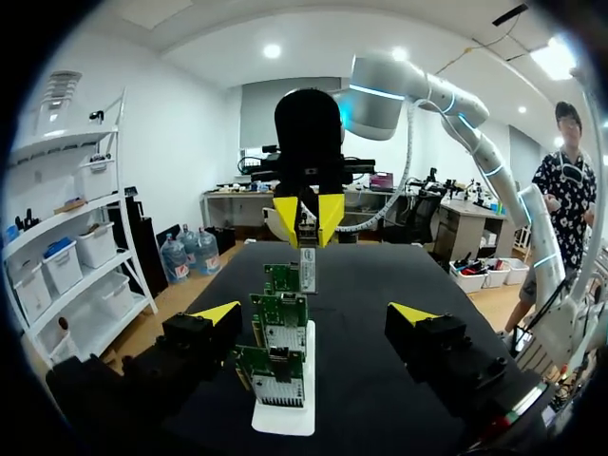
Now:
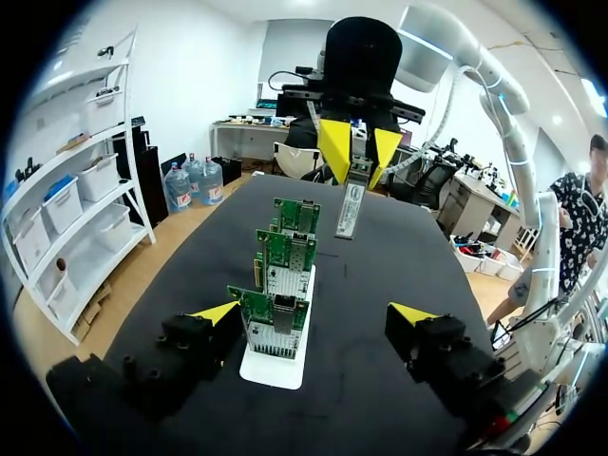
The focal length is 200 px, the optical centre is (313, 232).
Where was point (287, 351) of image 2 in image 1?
[294, 401]
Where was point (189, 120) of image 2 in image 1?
[179, 190]
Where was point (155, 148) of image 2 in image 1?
[149, 219]
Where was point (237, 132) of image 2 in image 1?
[226, 201]
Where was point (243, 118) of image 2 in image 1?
[230, 186]
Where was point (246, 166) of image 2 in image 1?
[239, 234]
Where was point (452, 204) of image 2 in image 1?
[445, 232]
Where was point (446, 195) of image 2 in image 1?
[437, 225]
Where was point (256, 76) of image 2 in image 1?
[238, 142]
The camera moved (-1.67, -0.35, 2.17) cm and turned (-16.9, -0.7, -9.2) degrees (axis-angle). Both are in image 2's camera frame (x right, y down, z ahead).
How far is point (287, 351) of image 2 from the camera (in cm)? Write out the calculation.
Same point in image 1: (294, 401)
Lens distortion: too large to triangulate
Depth ≈ 19.0 cm
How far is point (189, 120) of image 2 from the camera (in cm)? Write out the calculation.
Same point in image 1: (179, 190)
Lens distortion: too large to triangulate
Depth ≈ 178.2 cm
